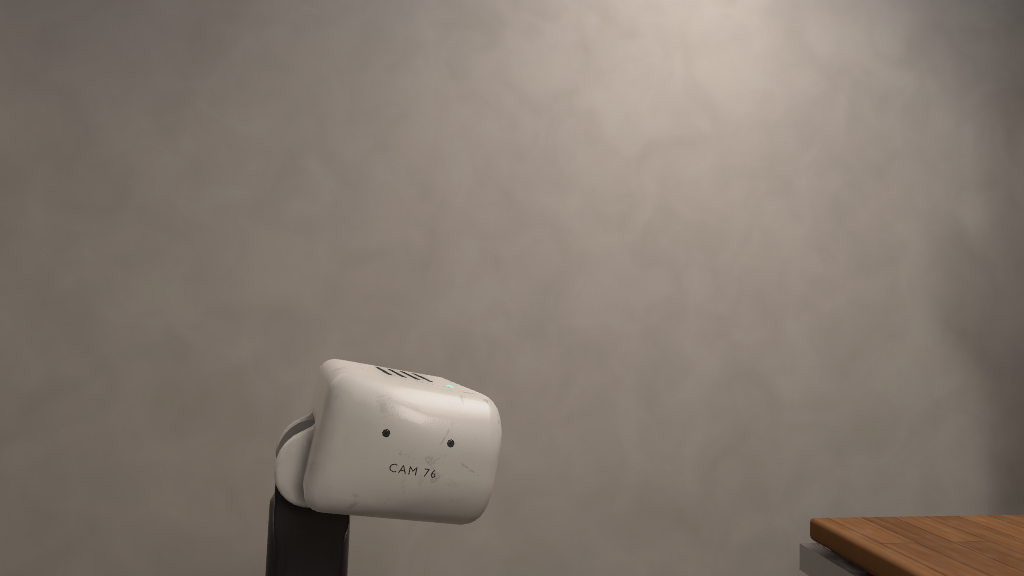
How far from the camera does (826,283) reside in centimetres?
308.3

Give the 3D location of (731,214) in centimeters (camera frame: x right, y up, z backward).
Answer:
(113.0, 37.8, -302.6)

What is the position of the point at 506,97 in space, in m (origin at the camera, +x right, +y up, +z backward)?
(-0.027, 0.935, -2.885)

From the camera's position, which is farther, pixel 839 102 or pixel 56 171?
pixel 839 102

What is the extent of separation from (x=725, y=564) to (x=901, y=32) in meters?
3.00

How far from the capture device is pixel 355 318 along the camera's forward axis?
272.3 cm

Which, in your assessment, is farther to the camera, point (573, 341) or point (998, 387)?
point (998, 387)

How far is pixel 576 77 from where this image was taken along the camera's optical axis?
115.90 inches

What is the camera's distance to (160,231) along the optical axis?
262.0cm

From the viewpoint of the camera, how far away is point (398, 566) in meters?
2.69

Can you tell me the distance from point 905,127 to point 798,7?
2.877ft

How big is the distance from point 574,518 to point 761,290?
1.49 metres

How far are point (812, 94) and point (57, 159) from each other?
366.3cm

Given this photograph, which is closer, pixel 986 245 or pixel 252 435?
pixel 252 435

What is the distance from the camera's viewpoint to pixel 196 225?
2.64 meters

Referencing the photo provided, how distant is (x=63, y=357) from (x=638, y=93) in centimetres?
291.5

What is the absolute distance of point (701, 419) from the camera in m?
2.94

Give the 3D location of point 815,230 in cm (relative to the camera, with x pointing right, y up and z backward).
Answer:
(159.5, 30.2, -309.1)

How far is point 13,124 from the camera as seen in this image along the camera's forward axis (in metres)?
2.56

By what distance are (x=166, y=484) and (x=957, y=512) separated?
3927 mm

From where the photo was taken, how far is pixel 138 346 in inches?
101.60
